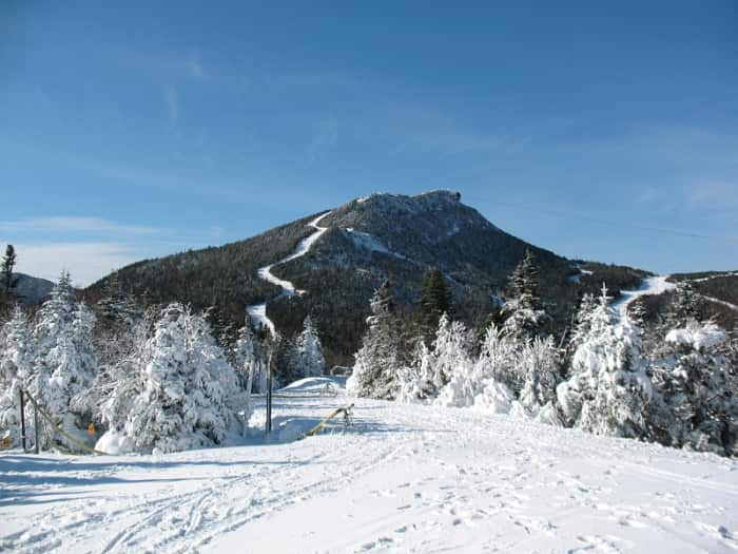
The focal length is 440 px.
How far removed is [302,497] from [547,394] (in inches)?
611

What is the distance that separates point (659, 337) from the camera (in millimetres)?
21109

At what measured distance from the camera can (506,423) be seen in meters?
16.4

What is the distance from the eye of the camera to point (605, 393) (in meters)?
15.6

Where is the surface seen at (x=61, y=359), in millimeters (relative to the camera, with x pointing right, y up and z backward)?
(-14401, -3853, -20766)

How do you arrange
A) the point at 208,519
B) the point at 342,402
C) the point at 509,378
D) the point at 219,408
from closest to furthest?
1. the point at 208,519
2. the point at 219,408
3. the point at 509,378
4. the point at 342,402

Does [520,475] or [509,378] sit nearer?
[520,475]

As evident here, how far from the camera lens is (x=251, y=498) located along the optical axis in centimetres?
757

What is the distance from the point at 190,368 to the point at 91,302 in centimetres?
3187

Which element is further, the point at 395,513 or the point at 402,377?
the point at 402,377

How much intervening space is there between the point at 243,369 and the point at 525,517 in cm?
5001

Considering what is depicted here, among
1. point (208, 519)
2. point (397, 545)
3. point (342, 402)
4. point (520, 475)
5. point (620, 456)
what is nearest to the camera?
point (397, 545)

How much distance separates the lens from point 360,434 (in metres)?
14.8

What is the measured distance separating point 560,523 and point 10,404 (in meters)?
25.2

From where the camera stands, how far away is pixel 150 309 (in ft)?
92.8

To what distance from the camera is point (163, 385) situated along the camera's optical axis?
15.4m

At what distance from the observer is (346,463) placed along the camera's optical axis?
33.8 ft

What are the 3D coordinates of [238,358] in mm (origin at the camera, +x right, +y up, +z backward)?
(-15233, -9497, -51844)

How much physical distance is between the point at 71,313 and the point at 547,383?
77.7 feet

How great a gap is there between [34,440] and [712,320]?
2958cm

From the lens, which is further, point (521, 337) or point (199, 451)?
point (521, 337)

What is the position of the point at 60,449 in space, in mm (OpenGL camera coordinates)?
(-11982, -6677, -17219)

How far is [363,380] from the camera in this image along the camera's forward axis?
35.6 meters
